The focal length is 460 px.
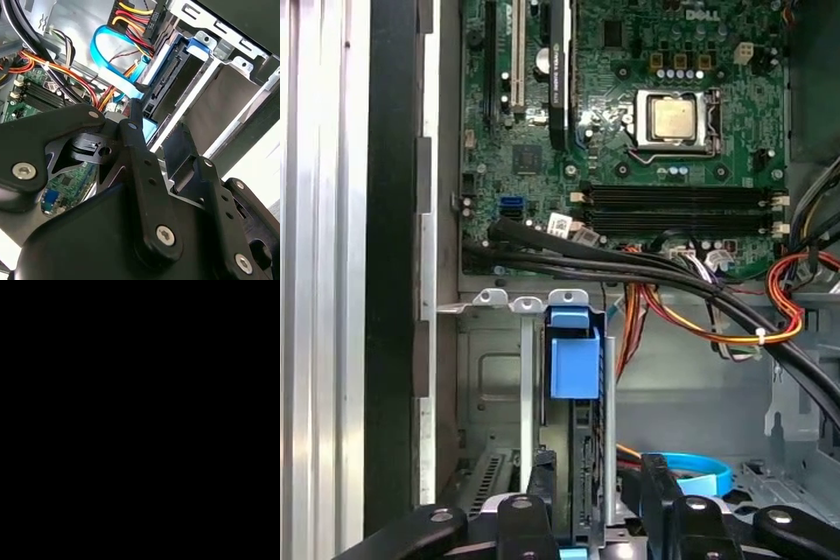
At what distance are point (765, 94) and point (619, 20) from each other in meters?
0.12

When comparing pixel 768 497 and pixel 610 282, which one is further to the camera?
pixel 768 497

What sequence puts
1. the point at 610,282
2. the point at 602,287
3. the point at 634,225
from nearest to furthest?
the point at 610,282
the point at 602,287
the point at 634,225

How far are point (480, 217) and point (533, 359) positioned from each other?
16.4cm

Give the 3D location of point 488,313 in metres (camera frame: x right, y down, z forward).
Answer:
(-0.054, 0.025, 0.353)

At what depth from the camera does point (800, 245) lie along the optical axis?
330mm

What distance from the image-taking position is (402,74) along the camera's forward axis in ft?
0.62

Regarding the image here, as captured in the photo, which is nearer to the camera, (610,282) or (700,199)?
(610,282)

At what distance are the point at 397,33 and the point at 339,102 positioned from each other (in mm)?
207

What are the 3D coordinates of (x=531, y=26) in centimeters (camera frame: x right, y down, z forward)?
(-2.1, -18.8, 34.3)

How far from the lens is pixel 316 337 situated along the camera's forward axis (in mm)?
357

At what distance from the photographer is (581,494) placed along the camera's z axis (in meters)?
0.20

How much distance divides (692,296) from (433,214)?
9.03 inches

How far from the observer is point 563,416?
0.20 m

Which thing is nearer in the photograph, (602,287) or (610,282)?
(610,282)

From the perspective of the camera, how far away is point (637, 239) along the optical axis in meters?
0.34

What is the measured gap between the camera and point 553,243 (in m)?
0.27

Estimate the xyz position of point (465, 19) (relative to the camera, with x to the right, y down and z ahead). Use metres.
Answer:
(-0.070, -0.196, 0.348)

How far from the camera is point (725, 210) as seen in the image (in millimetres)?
342

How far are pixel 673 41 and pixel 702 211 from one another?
132 mm

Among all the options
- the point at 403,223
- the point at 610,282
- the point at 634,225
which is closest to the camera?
the point at 403,223

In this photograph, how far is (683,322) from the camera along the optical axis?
27.2 centimetres

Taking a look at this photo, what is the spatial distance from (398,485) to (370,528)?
0.066ft
